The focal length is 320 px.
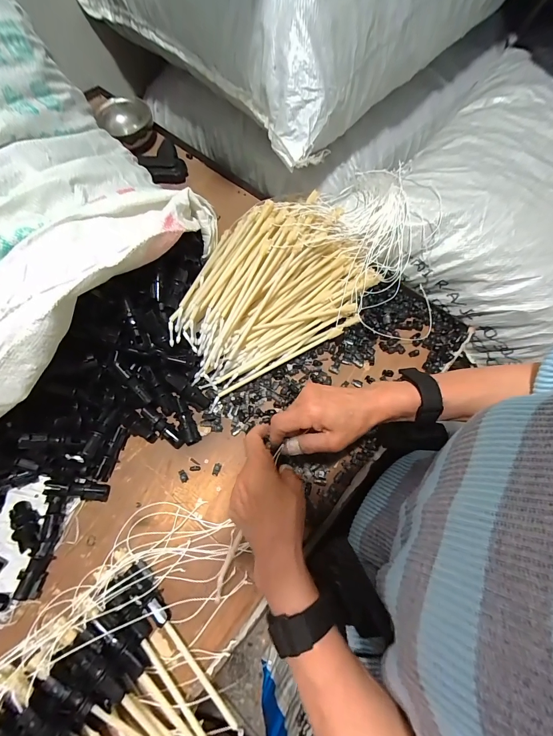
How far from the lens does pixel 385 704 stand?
0.23m

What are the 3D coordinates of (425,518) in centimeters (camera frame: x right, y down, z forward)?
(11.1, 11.2, 23.6)

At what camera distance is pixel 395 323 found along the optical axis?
1.585 ft

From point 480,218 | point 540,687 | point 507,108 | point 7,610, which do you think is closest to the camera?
point 540,687

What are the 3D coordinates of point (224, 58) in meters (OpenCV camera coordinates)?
(-0.071, -0.423, 0.434)

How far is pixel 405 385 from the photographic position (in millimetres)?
348

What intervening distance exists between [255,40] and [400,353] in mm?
437

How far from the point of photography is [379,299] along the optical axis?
0.49 metres

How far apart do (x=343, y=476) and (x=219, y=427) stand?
0.17m

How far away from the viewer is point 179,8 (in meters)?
0.45

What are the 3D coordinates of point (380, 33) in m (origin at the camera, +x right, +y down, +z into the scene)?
(0.135, -0.436, 0.415)

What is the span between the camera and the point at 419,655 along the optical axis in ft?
0.58

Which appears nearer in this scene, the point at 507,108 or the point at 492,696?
the point at 492,696

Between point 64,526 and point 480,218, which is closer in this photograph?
point 64,526

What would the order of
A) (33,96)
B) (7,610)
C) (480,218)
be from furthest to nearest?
(480,218), (33,96), (7,610)

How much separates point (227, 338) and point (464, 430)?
29.8 cm

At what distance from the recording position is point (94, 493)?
15.08 inches

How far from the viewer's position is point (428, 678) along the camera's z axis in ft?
0.56

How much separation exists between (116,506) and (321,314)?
1.205 ft

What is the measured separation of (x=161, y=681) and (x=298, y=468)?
24.7 centimetres

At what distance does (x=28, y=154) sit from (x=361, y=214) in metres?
0.42

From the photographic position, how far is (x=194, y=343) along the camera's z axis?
1.380 ft

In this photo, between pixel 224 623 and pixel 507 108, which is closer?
pixel 224 623
